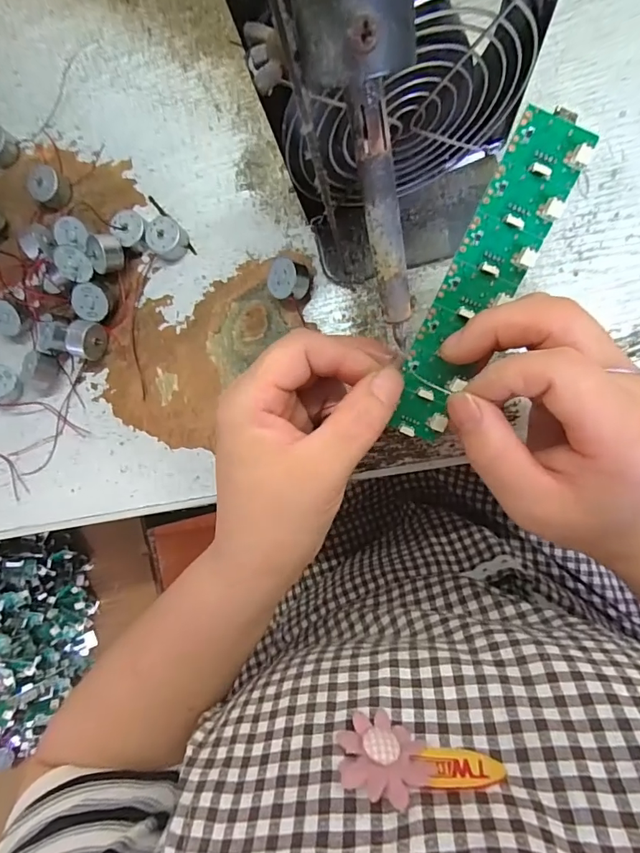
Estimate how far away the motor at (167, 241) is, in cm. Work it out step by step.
Edge pixels: (149, 221), (183, 257)
Physical span ~ 3.1 cm
Span in pixels = sqrt((183 - 149)**2 + (257 - 221)**2) = 50 px
Focal length ~ 450 px
Distance = focal length * physical span / span in pixels = 450 * 3.1 / 50 = 27.9 cm
